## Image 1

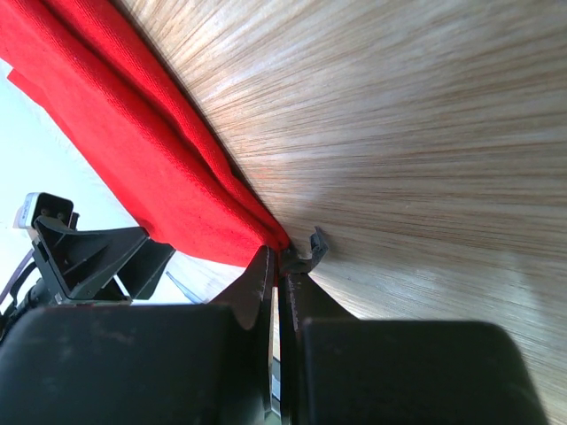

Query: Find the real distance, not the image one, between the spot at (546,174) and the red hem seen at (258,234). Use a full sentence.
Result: The distance of the spot at (546,174) from the red hem seen at (258,234) is about 0.103 m.
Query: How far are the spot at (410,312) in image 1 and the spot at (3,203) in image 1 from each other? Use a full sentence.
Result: The spot at (410,312) in image 1 and the spot at (3,203) in image 1 are 0.800 m apart.
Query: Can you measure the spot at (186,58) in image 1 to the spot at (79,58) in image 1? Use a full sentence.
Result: The spot at (186,58) in image 1 and the spot at (79,58) in image 1 are 0.053 m apart.
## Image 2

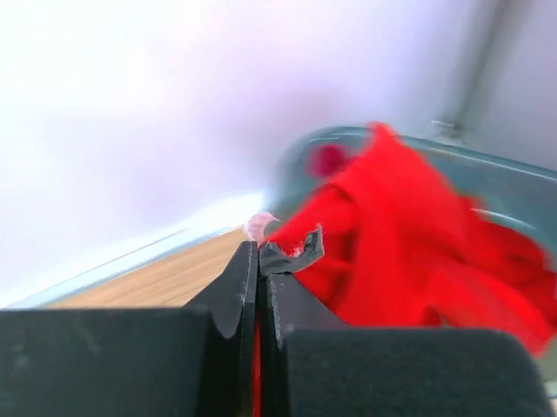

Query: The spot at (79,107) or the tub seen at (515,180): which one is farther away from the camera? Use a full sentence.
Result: Of the spot at (79,107) and the tub seen at (515,180), the camera is farther from the tub seen at (515,180).
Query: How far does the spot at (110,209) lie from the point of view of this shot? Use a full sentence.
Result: Seen from the camera, the spot at (110,209) lies at a depth of 0.498 m.
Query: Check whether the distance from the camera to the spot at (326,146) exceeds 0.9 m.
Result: nope
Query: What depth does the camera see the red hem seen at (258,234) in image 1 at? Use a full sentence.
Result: The red hem seen at (258,234) in image 1 has a depth from the camera of 0.141 m.
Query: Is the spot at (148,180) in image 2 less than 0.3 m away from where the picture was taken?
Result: nope
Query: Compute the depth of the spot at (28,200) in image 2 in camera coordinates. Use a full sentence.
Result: Seen from the camera, the spot at (28,200) in image 2 lies at a depth of 0.431 m.
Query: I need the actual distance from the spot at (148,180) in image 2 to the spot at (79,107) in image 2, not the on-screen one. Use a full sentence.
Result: In the real scene, the spot at (148,180) in image 2 and the spot at (79,107) in image 2 are separated by 0.138 m, point to point.
